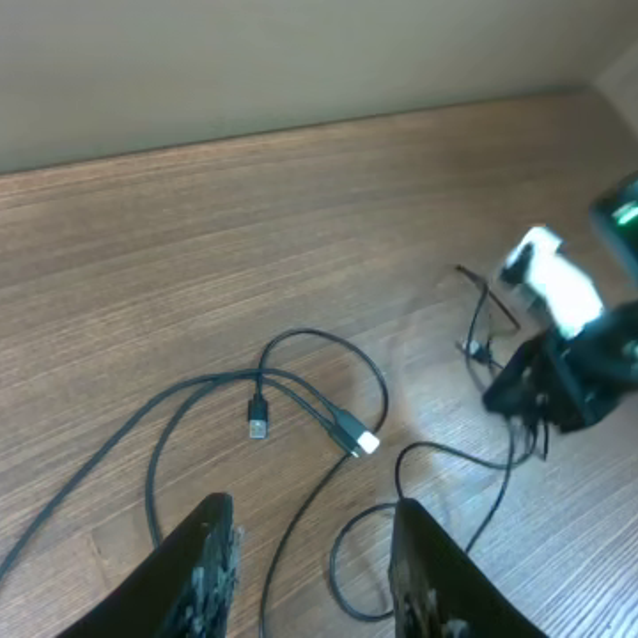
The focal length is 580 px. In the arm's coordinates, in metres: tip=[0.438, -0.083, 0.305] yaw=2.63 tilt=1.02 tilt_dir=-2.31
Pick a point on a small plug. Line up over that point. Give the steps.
Small plug: pixel (257, 404)
Where the gripper would land: (135, 615)
Error right in the image ≈ 0.067 m
Error up in the image ≈ 0.148 m
Image right, in the arm's axes = (cos(yaw), sin(yaw)) = (cos(2.63), sin(2.63)) = (-0.872, 0.490)
Image up, in the arm's axes = (-sin(yaw), cos(yaw)) = (-0.490, -0.872)
Move = error right × image right + error up × image up = 0.067 × (-0.872, 0.490) + 0.148 × (-0.490, -0.872) = (-0.131, -0.096) m
Target = tip + move = (0.438, -0.083) + (-0.131, -0.096) = (0.307, -0.179) m
Length of the move = √((-0.131)² + (-0.096)²) = 0.162 m
Lined up to begin with (within 0.02 m)? 0.162 ≥ 0.02, so no
